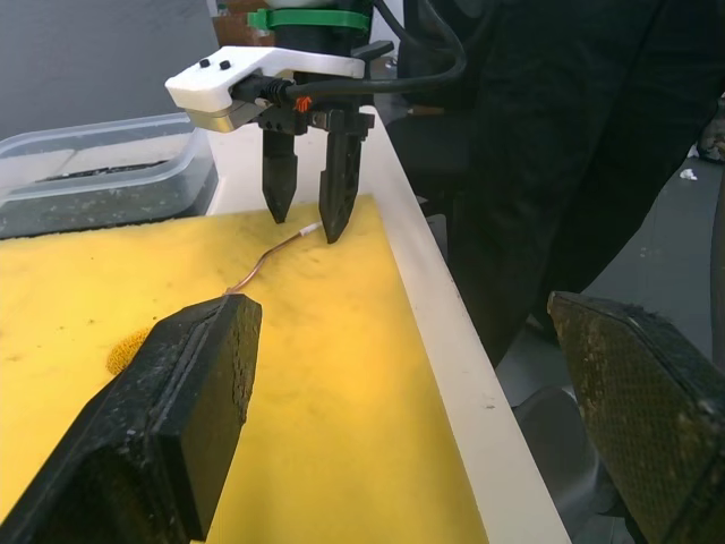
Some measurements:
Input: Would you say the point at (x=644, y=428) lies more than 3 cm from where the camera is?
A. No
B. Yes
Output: B
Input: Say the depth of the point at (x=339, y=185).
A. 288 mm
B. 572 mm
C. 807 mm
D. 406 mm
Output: A
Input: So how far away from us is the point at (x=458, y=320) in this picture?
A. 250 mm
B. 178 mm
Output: A
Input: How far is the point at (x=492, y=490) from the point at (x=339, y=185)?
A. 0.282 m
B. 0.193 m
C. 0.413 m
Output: B
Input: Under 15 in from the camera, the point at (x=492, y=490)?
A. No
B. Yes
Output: B
